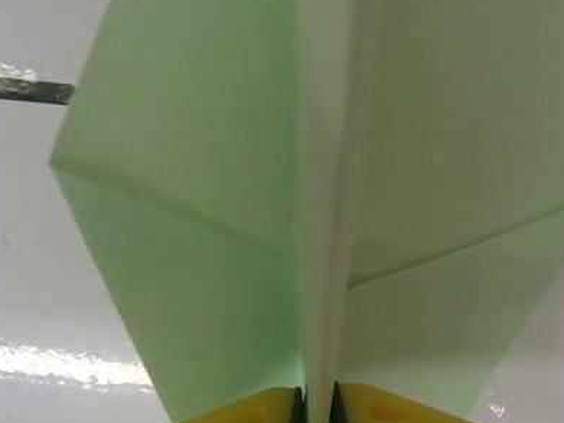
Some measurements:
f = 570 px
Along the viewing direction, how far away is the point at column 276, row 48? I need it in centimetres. Approximately 10.1 centimetres.
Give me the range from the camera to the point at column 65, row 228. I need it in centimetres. That's 11.4 centimetres.
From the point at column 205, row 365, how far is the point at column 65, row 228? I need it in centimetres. 3.9 centimetres
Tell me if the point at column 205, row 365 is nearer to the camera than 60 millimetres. No
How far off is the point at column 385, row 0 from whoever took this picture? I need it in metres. It's about 0.099 metres away.
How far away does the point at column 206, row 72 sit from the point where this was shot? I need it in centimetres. Approximately 10.3 centimetres.
